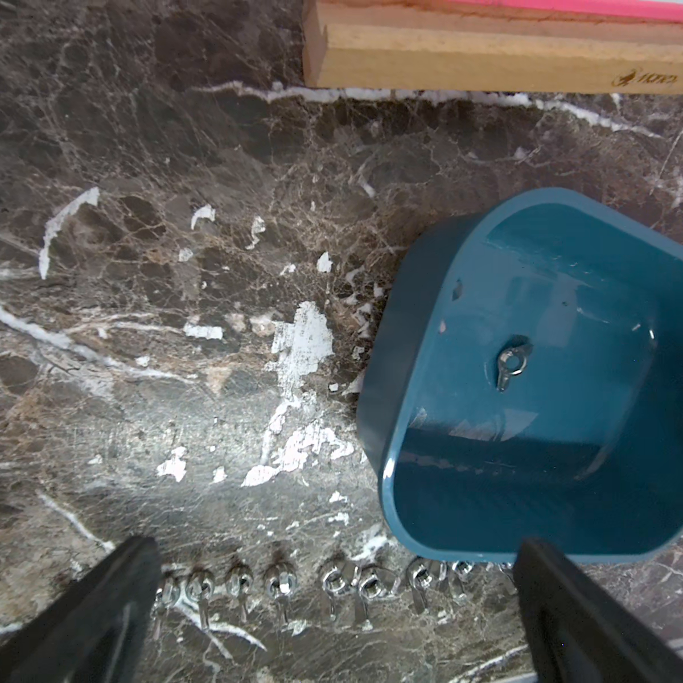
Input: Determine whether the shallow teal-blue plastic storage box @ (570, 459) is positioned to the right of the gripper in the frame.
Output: yes
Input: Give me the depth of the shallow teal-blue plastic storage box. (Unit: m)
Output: 0.289 m.
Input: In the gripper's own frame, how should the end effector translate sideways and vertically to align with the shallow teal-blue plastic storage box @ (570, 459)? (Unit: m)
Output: 0.178 m to the right; 0.117 m down.
